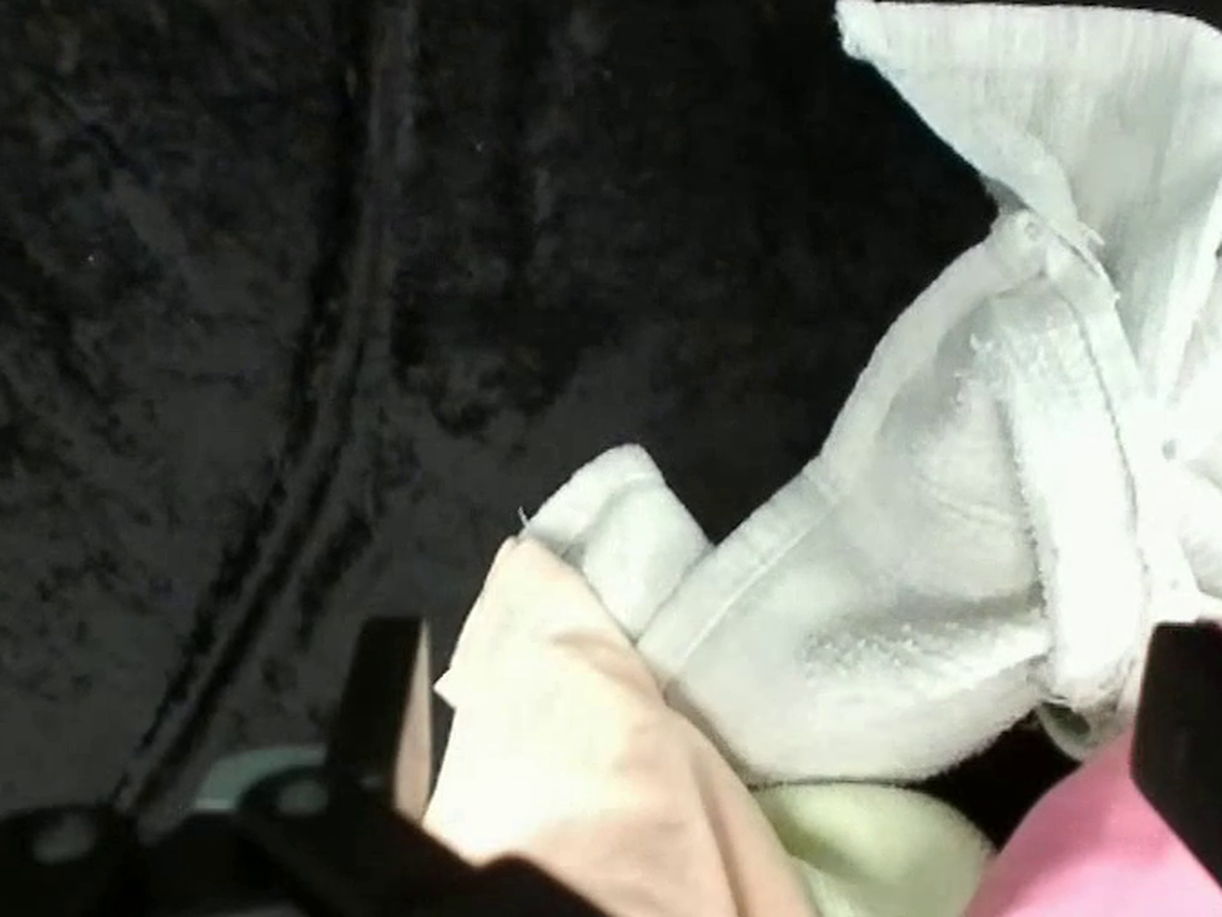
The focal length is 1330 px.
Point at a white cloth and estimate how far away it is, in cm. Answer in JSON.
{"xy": [1092, 329], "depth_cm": 32.3}
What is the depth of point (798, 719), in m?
0.36
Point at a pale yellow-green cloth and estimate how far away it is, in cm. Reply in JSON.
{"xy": [876, 856], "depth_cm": 37.0}
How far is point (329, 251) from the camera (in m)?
0.39
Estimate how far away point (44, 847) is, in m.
0.10
